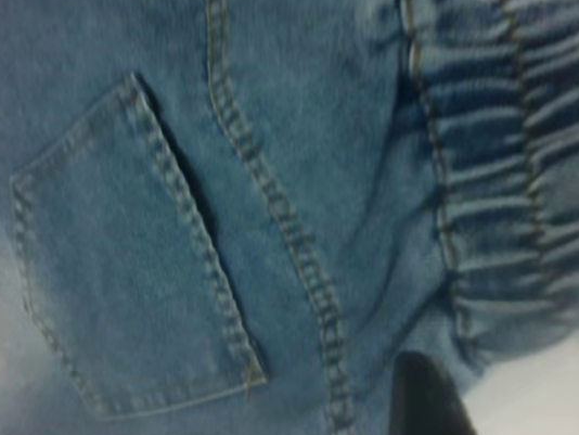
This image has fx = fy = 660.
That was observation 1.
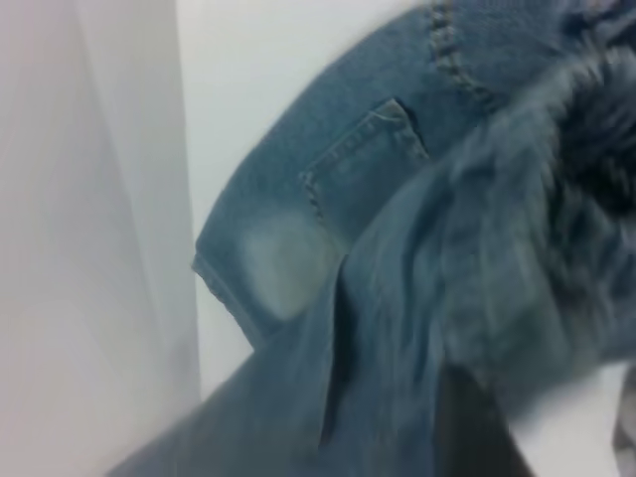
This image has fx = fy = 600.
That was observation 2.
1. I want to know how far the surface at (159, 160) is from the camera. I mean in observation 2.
520mm
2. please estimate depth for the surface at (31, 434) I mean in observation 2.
739mm
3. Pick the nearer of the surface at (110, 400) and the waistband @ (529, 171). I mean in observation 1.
The waistband @ (529, 171)
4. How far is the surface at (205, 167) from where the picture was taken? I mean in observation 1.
218mm
